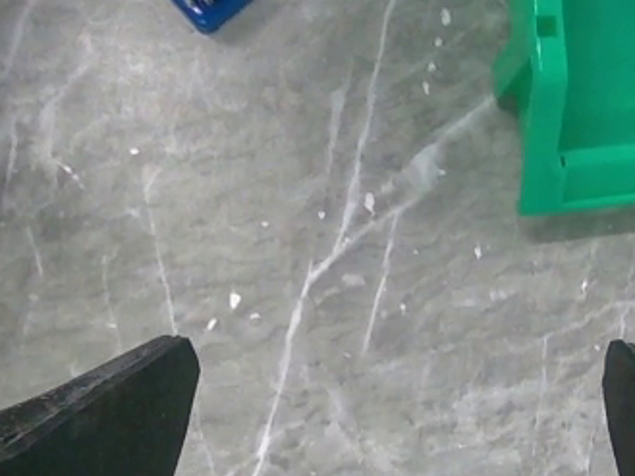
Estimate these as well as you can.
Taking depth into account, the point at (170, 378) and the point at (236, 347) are 16.9 cm apart.
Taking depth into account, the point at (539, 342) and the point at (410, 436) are 6.6 cm apart.
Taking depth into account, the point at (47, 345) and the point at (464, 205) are 17.7 cm apart.
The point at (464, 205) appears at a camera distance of 30.9 cm.
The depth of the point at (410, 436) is 30.6 cm.
